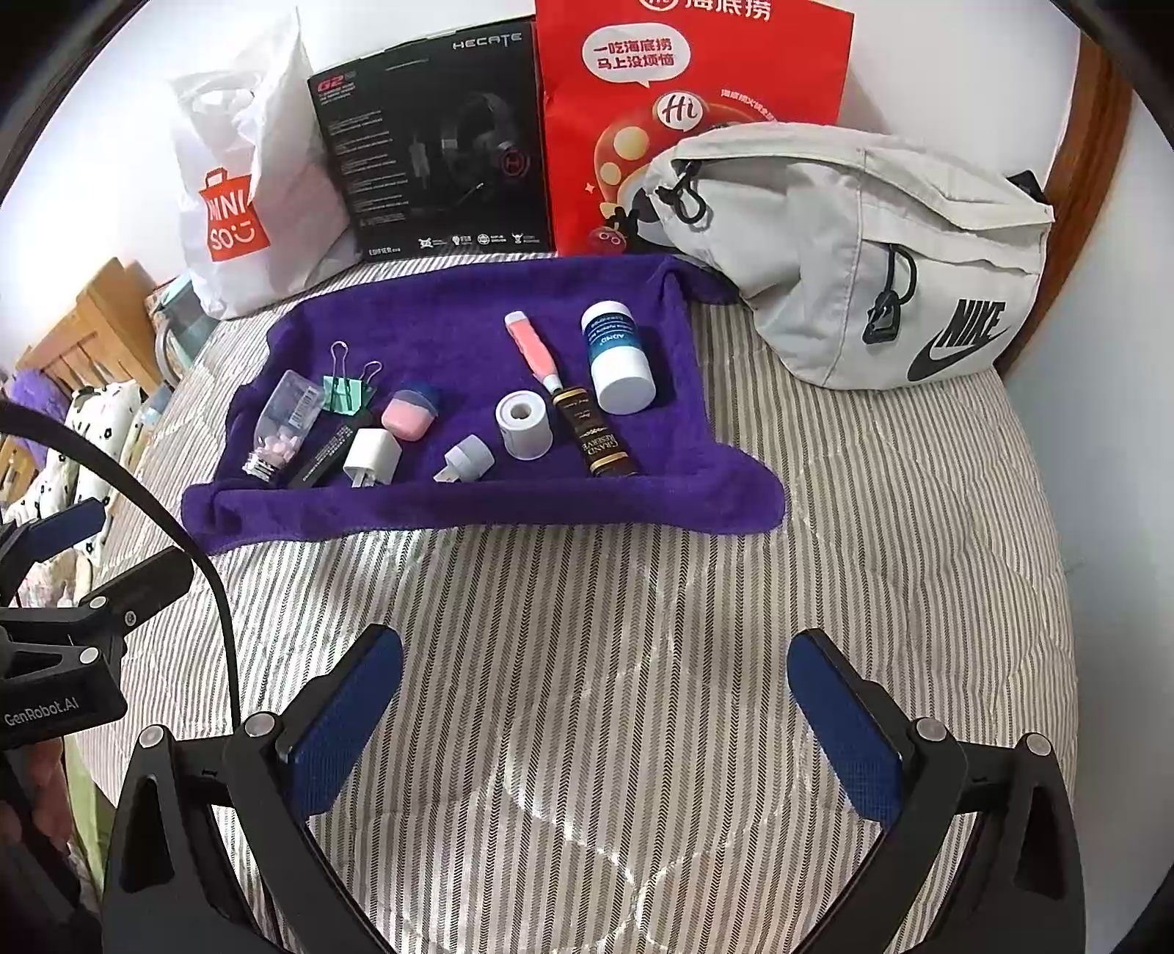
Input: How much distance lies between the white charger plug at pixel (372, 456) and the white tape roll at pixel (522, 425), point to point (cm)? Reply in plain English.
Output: That's roughly 9.3 centimeters.
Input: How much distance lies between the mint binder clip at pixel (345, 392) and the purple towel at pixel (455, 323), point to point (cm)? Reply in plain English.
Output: That's roughly 10.4 centimeters.
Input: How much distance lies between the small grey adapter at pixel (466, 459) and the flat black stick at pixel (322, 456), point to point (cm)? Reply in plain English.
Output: That's roughly 11.2 centimeters.
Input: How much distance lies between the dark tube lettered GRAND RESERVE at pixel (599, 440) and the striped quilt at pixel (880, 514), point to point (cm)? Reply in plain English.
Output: That's roughly 18.7 centimeters.
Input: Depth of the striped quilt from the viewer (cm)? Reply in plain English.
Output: 25.0 centimeters, roughly.
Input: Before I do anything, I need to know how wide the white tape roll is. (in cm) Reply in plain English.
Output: 2.8 centimeters
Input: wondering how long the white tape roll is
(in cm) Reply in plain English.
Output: 4.2 centimeters end to end.
